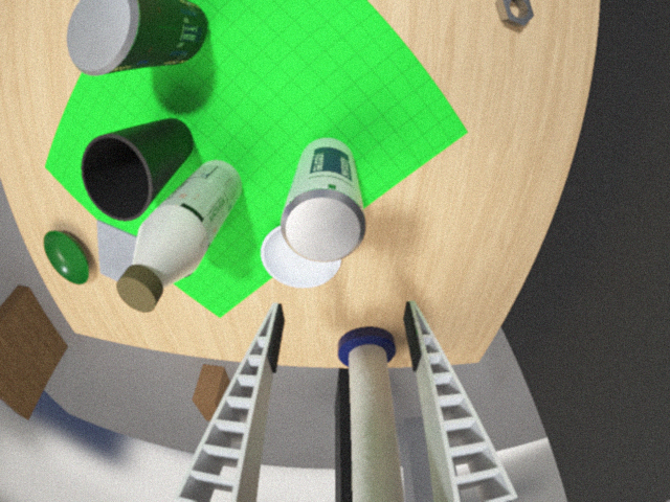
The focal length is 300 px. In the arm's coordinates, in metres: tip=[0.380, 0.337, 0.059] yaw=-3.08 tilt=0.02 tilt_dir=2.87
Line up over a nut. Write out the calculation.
Nut: pixel (509, 17)
Going straight down, the gripper lands at: (341, 250)
Error right in the image ≈ 0.160 m
Error up in the image ≈ 0.174 m
Image right, in the arm's axes = (cos(yaw), sin(yaw)) = (cos(-3.08), sin(-3.08)) = (-0.998, -0.062)
Image up, in the arm's axes = (-sin(yaw), cos(yaw)) = (0.062, -0.998)
Move = error right * image right + error up * image up = 0.160 * (-0.998, -0.062) + 0.174 * (0.062, -0.998) = (-0.149, -0.184) m
New position = tip + move = (0.380, 0.337) + (-0.149, -0.184) = (0.231, 0.153) m
Length of the move = sqrt((-0.149)^2 + (-0.184)^2) = 0.237 m
Lined up to begin with (within 0.02 m)? 0.237 >= 0.02, so no
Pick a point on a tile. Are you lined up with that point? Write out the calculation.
Tile: pixel (114, 250)
Going straight down, the gripper lands at: (341, 250)
Error right in the image ≈ -0.314 m
Error up in the image ≈ -0.082 m
Image right, in the arm's axes = (cos(yaw), sin(yaw)) = (cos(-3.08), sin(-3.08)) = (-0.998, -0.062)
Image up, in the arm's axes = (-sin(yaw), cos(yaw)) = (0.062, -0.998)
Move = error right * image right + error up * image up = -0.314 * (-0.998, -0.062) + (-0.082) * (0.062, -0.998) = (0.308, 0.101) m
New position = tip + move = (0.380, 0.337) + (0.308, 0.101) = (0.688, 0.438) m
Length of the move = sqrt(0.308^2 + 0.101^2) = 0.324 m
Lined up (within 0.02 m)? 0.324 >= 0.02, so no
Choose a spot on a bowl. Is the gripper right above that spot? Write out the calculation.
Bowl: pixel (293, 265)
Going straight down, the gripper lands at: (341, 250)
Error right in the image ≈ -0.056 m
Error up in the image ≈ -0.110 m
Image right, in the arm's axes = (cos(yaw), sin(yaw)) = (cos(-3.08), sin(-3.08)) = (-0.998, -0.062)
Image up, in the arm's axes = (-sin(yaw), cos(yaw)) = (0.062, -0.998)
Move = error right * image right + error up * image up = -0.056 * (-0.998, -0.062) + (-0.110) * (0.062, -0.998) = (0.049, 0.113) m
New position = tip + move = (0.380, 0.337) + (0.049, 0.113) = (0.429, 0.450) m
Length of the move = sqrt(0.049^2 + 0.113^2) = 0.123 m
Lined up (within 0.02 m)? 0.123 >= 0.02, so no
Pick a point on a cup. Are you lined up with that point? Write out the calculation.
Cup: pixel (125, 170)
Going straight down, the gripper lands at: (341, 250)
Error right in the image ≈ -0.202 m
Error up in the image ≈ 0.043 m
Image right, in the arm's axes = (cos(yaw), sin(yaw)) = (cos(-3.08), sin(-3.08)) = (-0.998, -0.062)
Image up, in the arm's axes = (-sin(yaw), cos(yaw)) = (0.062, -0.998)
Move = error right * image right + error up * image up = -0.202 * (-0.998, -0.062) + 0.043 * (0.062, -0.998) = (0.204, -0.030) m
New position = tip + move = (0.380, 0.337) + (0.204, -0.030) = (0.584, 0.307) m
Length of the move = sqrt(0.204^2 + (-0.030)^2) = 0.206 m
Lined up (within 0.02 m)? 0.206 >= 0.02, so no
